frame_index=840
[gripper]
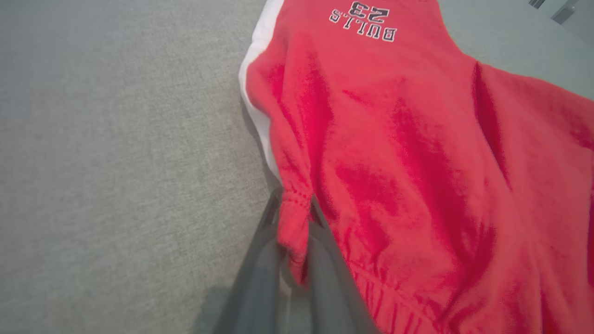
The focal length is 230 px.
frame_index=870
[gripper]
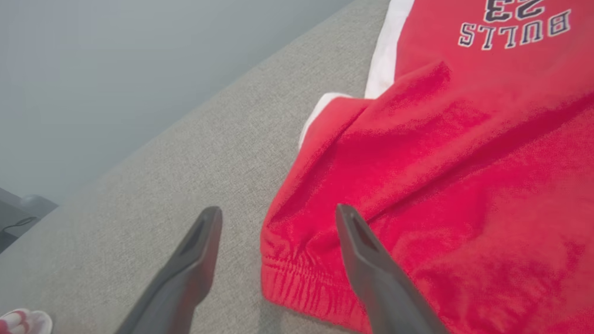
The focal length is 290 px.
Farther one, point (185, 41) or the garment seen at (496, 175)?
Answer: Point (185, 41)
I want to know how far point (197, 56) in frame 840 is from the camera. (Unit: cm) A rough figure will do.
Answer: 15 centimetres
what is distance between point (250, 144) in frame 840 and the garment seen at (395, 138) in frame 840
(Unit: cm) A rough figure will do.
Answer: 8 centimetres
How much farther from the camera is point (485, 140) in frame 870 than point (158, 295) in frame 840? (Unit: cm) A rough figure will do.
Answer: 4 centimetres
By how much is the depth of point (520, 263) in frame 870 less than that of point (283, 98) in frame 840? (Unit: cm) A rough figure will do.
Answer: 3 centimetres
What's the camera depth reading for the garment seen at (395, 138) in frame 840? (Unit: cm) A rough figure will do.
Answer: 13 centimetres
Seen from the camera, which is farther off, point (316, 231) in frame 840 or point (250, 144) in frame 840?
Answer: Point (250, 144) in frame 840
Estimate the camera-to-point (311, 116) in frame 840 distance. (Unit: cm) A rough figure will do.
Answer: 13 centimetres
